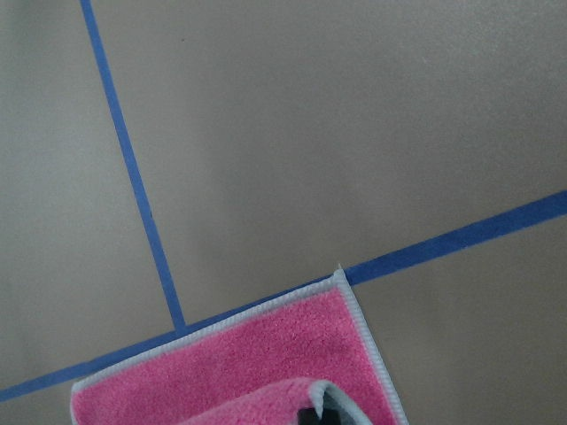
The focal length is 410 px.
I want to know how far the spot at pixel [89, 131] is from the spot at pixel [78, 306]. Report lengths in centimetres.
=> 14.0 cm
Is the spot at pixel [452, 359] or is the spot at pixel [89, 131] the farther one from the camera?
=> the spot at pixel [89, 131]
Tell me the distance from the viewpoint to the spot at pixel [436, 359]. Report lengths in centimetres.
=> 20.6 cm
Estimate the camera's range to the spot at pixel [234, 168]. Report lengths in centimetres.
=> 26.3 cm
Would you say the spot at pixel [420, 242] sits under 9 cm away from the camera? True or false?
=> false
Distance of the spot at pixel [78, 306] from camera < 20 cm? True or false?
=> false
